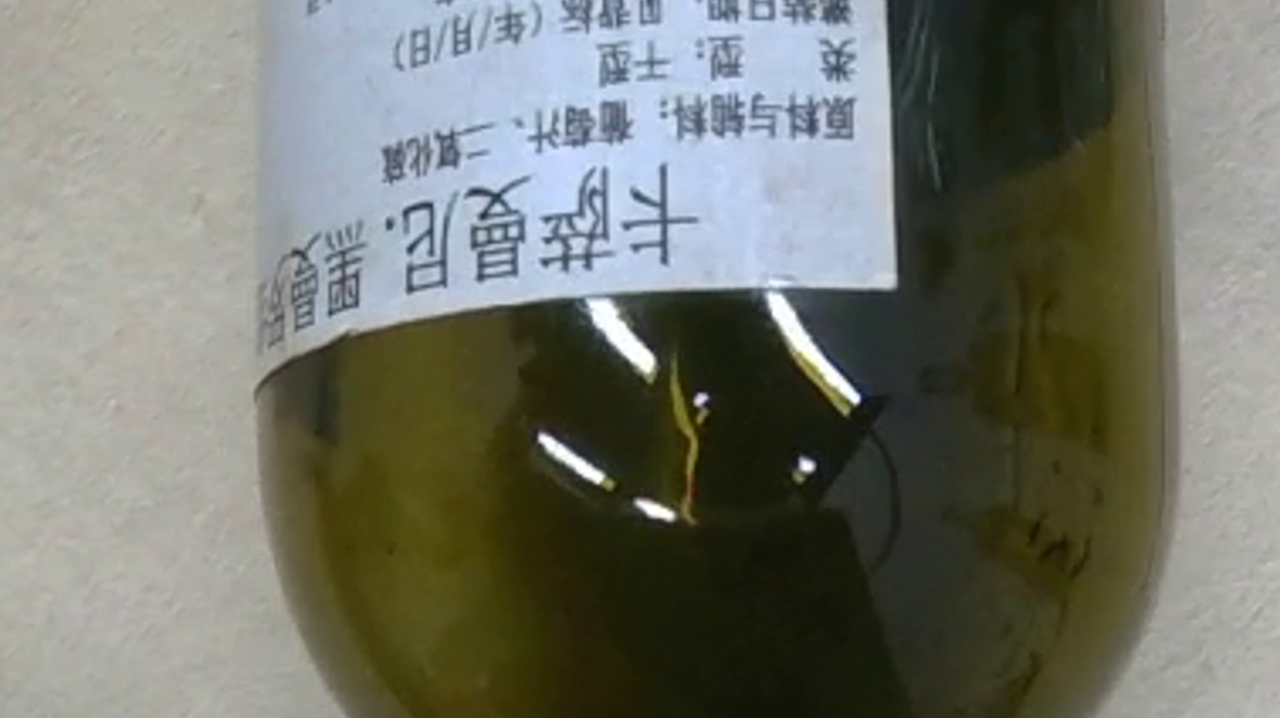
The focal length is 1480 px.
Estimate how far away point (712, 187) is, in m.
0.096
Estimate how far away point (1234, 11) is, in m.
0.162
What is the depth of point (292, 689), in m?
0.164
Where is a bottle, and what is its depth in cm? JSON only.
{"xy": [722, 441], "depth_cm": 9.7}
